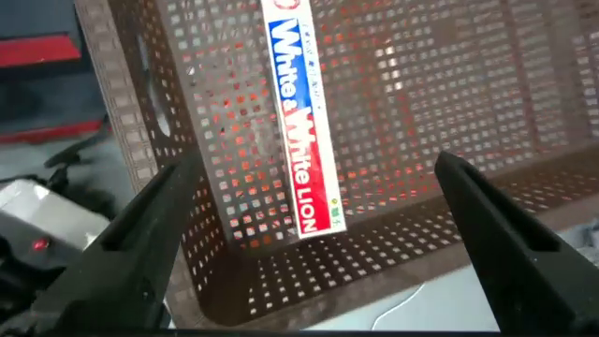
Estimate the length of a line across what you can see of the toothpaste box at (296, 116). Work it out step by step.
True size ≈ 3.4 cm
Edge pixels: (279, 120), (325, 112)
Size in the image = √((325 − 279)² + (120 − 112)²) = 47 px
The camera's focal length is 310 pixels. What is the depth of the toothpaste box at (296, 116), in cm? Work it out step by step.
Depth = focal length × true size ÷ size in the image = 310 × 3.4 ÷ 47 = 22.4 cm
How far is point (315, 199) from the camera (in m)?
0.219
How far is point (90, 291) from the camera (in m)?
0.064
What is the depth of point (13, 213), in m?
0.691
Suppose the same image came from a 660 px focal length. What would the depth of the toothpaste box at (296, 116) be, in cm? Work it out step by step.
Depth = focal length × true size ÷ size in the image = 660 × 3.4 ÷ 47 = 47.7 cm
